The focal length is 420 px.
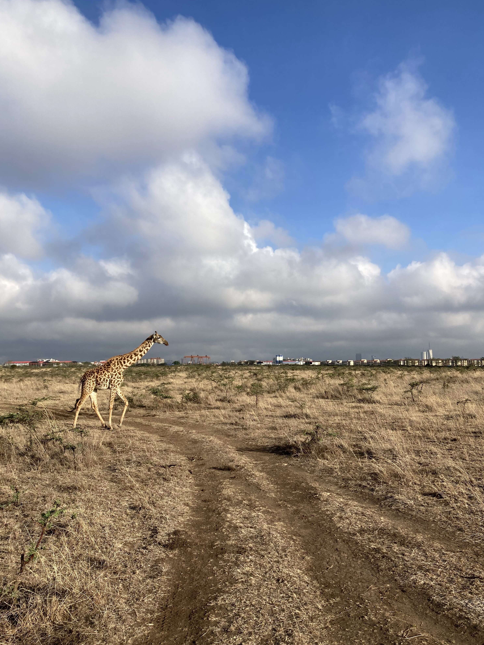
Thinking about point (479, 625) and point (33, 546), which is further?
point (33, 546)

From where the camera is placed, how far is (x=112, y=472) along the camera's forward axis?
9396 mm

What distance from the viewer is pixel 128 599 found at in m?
4.63

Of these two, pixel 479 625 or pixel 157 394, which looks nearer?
pixel 479 625

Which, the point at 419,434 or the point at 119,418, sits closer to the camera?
the point at 419,434

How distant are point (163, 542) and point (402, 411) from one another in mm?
13841

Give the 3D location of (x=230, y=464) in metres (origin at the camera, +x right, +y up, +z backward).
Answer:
(-0.27, -3.51, -10.27)

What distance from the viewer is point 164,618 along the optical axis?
434cm

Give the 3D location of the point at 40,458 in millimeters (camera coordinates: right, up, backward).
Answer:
(-4917, -3348, -10189)

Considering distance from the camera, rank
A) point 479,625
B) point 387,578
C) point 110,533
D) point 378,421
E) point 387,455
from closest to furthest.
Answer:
1. point 479,625
2. point 387,578
3. point 110,533
4. point 387,455
5. point 378,421

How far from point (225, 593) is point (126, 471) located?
5059mm

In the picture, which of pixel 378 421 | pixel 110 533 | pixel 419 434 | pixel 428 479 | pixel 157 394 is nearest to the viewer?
pixel 110 533

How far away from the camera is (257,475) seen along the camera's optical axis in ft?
30.8

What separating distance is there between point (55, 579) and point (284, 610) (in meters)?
2.64

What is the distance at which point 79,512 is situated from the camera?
22.0 ft

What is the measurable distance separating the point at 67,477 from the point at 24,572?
12.6 feet

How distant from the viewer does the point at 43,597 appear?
4.53 m

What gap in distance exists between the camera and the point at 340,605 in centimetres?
450

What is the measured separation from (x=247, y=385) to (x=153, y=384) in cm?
948

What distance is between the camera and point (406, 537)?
6.11 metres

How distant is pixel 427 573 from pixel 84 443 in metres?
9.09

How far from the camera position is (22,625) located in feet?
13.5

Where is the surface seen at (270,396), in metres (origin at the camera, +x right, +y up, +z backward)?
(1.67, -4.43, -24.67)
